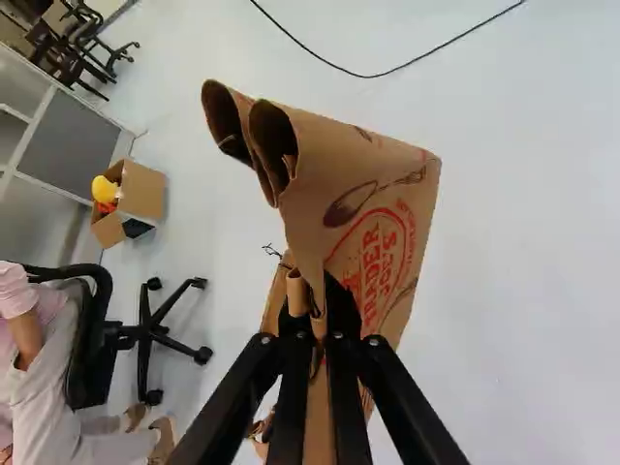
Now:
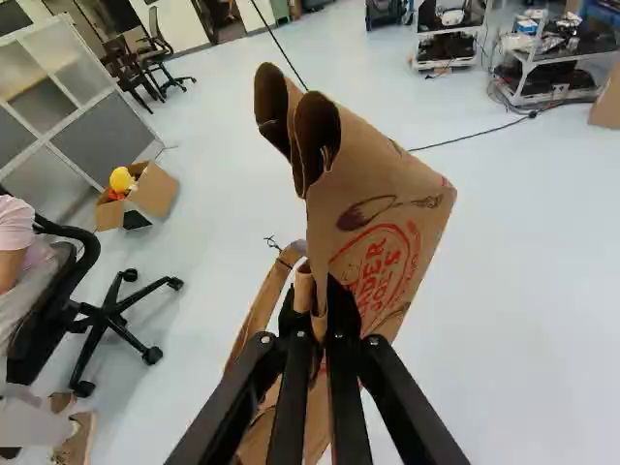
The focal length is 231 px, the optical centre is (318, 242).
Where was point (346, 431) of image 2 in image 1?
on the gripper
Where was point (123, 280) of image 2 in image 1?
[149, 290]
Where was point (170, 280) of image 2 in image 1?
[193, 281]
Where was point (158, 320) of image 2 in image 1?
[196, 320]
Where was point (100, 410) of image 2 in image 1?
[174, 412]
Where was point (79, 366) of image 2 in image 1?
[142, 379]
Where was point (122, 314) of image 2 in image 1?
[161, 323]
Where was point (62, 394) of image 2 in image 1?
[135, 407]
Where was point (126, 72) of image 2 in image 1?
[63, 61]
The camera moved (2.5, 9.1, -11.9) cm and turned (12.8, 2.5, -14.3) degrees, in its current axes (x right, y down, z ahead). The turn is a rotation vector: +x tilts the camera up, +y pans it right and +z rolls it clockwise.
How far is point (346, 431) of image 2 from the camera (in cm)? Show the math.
In image 1: it moves with the camera, so can't triangulate
Estimated depth: about 8.3 cm
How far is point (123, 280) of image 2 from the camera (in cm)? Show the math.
In image 1: (149, 290)
Lens distortion: small
Corrected for the turn = (149, 290) rotated by (-12.8, -2.5, 14.3) degrees = (109, 299)
Shift in y = 299 - 280 = 19 px
Pixels from centre = 299 - 242 = 57 px
Depth = (focal length * move down - pixels from centre * move ahead) / shift = (231 * 9.1 - 57 * (-11.9)) / 19 = (2102.1 - (-678.3)) / 19 = 2780.4 / 19 = 146.3 cm
